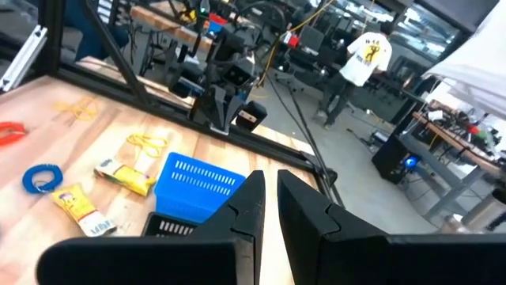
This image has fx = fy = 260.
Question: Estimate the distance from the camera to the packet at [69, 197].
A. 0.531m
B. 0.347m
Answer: B.

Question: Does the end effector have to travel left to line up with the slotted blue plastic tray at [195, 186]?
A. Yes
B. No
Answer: A.

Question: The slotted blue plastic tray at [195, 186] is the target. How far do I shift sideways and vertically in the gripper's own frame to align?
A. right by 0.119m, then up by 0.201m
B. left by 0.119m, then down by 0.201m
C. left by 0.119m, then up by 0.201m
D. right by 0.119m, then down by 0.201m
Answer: B.

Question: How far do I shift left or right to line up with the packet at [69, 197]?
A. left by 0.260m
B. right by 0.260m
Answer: A.

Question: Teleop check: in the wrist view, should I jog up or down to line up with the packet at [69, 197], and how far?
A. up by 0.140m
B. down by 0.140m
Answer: B.

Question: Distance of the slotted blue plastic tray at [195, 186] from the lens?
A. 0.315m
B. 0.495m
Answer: B.

